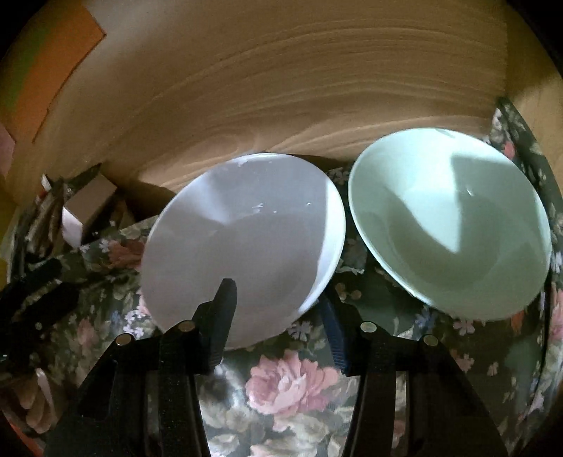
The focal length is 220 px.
<question>Report the point-to-point distance between the dark cloth seen at (x=289, y=383) and the point seen at (x=281, y=88). [inches]</question>
<answer>7.8</answer>
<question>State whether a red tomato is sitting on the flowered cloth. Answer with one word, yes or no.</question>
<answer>No</answer>
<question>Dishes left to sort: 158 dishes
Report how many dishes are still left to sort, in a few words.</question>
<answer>158 dishes left</answer>
<question>The point seen at (x=281, y=88) or the spot at (x=137, y=186): which one is farther away from the camera?</question>
<answer>spot at (x=137, y=186)</answer>
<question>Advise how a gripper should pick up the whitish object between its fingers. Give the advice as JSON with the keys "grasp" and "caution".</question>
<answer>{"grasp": "pinch the rim with one finger inside and one outside", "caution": "close gently and lift slowly so it does not slip or knock its neighbour"}</answer>
<question>From where this photo was taken, how far away is the spot at (x=360, y=117)? [inches]</question>
<answer>5.7</answer>
<question>The dark cloth seen at (x=289, y=383) — depth? [inches]</question>
<answer>4.3</answer>
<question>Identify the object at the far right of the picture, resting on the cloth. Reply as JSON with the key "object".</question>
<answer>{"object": "pale green bowl"}</answer>
